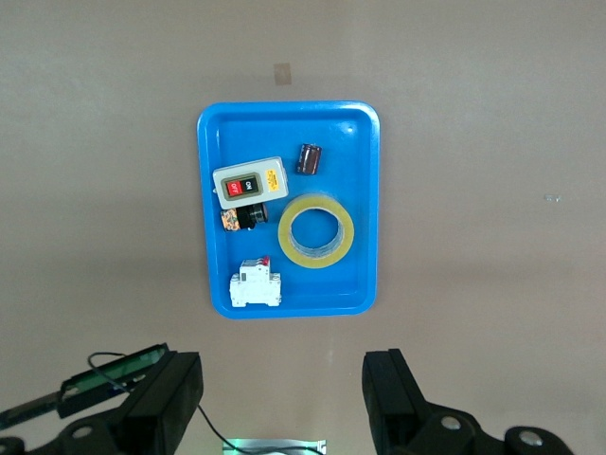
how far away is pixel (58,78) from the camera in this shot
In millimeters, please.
522 mm

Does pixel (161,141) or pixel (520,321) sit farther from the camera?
pixel (520,321)

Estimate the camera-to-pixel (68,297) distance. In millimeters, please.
601 mm

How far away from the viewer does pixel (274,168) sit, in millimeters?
517 mm

